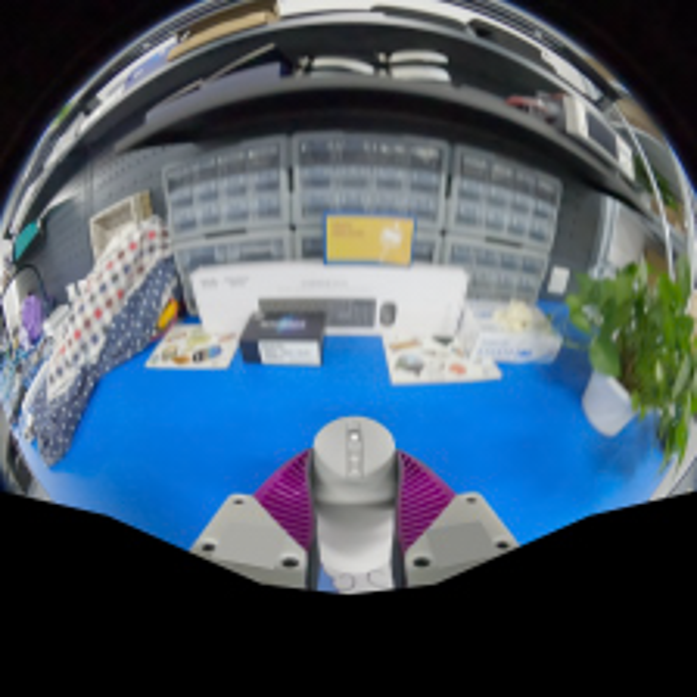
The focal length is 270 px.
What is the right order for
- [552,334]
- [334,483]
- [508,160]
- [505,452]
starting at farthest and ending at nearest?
[552,334], [508,160], [505,452], [334,483]

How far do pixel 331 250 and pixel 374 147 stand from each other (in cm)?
20.5

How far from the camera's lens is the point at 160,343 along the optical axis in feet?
1.655

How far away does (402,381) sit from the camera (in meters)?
0.430

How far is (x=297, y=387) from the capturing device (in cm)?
42.0

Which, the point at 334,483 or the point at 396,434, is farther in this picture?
the point at 396,434

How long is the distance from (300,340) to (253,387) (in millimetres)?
107

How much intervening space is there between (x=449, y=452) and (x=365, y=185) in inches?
17.70

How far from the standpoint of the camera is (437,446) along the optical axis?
332 mm

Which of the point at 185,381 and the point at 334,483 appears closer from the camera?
the point at 334,483

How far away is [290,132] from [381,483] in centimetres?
67.8

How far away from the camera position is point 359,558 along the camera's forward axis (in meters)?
0.137

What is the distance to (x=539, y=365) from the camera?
1.505ft

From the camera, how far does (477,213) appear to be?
1.438 ft

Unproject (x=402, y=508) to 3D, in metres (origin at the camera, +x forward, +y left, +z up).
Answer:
(0.092, -0.021, -0.063)

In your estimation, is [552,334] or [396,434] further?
[552,334]

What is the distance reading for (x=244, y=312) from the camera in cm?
50.5

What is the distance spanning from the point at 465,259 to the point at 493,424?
0.329 meters

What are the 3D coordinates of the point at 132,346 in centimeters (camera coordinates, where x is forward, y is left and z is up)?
(45.2, 47.5, 0.1)

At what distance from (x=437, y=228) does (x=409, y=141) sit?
17.7cm

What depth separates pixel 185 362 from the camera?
0.459 metres

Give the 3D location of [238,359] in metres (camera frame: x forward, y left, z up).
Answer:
(0.471, 0.204, -0.022)

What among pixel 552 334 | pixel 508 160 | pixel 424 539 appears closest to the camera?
pixel 424 539
